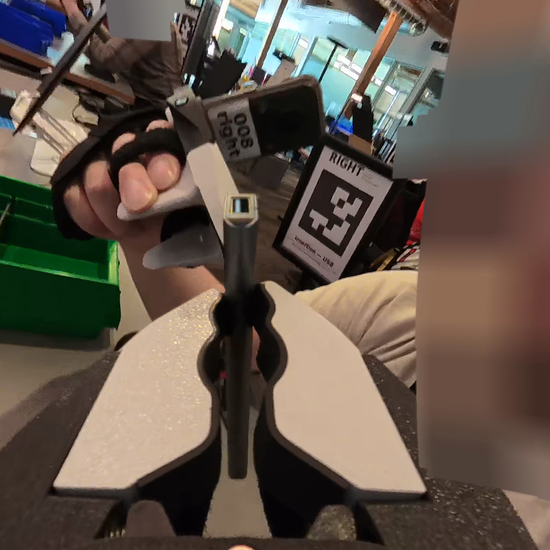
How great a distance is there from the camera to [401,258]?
170.0 centimetres

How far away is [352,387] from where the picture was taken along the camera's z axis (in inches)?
3.28

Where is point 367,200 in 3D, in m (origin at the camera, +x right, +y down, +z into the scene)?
(0.196, -0.152, 0.841)

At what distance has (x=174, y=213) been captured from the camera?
0.753 ft

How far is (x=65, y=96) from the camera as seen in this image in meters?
1.48

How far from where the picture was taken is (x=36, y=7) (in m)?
2.01

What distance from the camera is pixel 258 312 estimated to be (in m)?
0.12

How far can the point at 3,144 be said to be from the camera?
2.849 ft

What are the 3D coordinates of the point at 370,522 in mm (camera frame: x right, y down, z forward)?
(15, 41, 57)

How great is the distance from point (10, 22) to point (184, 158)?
1.91 meters

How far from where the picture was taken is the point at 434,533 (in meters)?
0.06

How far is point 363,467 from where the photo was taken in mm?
65

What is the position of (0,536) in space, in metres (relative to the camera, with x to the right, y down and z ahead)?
(-0.042, 0.040, 0.048)
